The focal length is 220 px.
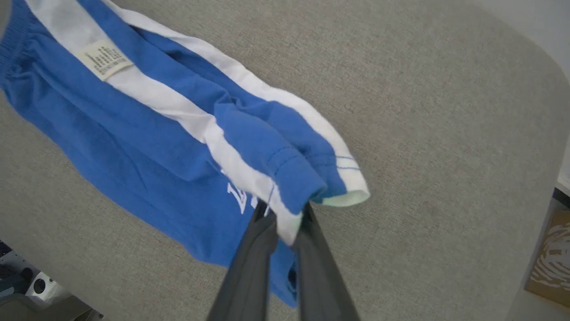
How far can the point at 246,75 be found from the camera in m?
0.178

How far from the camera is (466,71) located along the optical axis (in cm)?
22.0

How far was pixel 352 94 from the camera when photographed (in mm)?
202

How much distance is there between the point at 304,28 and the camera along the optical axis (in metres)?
0.210

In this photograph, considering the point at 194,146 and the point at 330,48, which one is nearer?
the point at 194,146

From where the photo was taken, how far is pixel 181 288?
0.185 metres

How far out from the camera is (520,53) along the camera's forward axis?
0.238 meters

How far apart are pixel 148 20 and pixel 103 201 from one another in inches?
6.22

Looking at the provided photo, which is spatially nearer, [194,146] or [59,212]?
[194,146]

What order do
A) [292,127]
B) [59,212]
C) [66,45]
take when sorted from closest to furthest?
1. [292,127]
2. [66,45]
3. [59,212]

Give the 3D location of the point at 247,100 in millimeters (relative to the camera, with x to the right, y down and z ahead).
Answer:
(-27, -44, 164)

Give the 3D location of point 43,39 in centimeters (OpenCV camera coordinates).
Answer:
(-17.8, -8.9, 15.1)

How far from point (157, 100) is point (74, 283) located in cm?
18.3

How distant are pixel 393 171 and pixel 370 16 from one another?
160mm

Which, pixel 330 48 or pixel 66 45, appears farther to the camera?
pixel 330 48

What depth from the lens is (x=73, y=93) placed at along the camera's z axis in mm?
160

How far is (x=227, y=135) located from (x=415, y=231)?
180 millimetres

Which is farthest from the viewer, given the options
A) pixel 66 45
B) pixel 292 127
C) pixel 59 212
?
pixel 59 212

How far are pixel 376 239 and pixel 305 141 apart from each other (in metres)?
0.132

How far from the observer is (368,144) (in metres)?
0.197

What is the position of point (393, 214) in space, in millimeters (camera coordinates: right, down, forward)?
(97, 48, 192)

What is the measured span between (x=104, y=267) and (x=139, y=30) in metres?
0.204

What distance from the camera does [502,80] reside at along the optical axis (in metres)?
0.225
